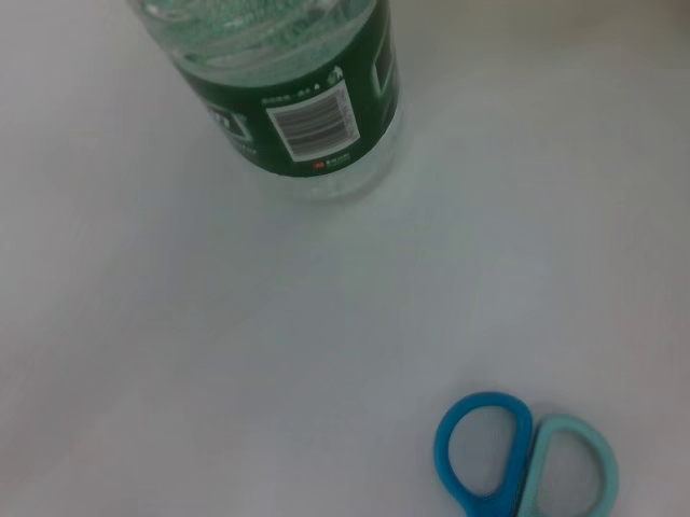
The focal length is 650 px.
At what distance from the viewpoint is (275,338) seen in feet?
0.716

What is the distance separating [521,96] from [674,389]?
0.356 ft

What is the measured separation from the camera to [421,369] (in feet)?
0.685

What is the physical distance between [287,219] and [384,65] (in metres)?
0.073

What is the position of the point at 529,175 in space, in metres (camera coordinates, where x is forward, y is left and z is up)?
(0.222, -0.060, 0.029)

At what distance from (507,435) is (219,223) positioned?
0.120 m

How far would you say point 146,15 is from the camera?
0.467 feet

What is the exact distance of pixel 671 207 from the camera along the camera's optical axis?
21.3 cm

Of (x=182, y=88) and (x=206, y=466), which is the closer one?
(x=206, y=466)

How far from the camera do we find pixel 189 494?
208mm

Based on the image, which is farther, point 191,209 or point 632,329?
point 191,209

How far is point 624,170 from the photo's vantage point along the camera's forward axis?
218mm

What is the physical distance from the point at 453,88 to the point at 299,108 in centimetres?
9.0

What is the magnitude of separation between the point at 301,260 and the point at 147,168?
0.230 ft

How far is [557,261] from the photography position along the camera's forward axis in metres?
0.213

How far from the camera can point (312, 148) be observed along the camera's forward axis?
184 millimetres

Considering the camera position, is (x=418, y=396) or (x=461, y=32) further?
(x=461, y=32)

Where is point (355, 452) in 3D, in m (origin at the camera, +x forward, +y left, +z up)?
(0.204, -0.001, -0.060)

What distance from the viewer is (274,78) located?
0.153 metres

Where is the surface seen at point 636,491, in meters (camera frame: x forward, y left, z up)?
(0.191, -0.082, -0.067)

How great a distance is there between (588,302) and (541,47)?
9.4 centimetres
